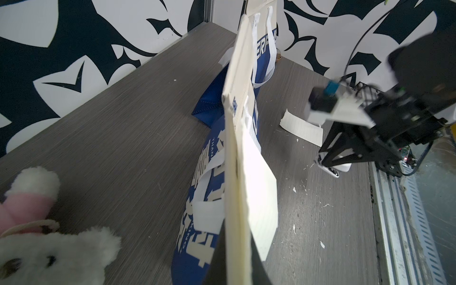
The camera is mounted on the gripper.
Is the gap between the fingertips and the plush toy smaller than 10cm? no
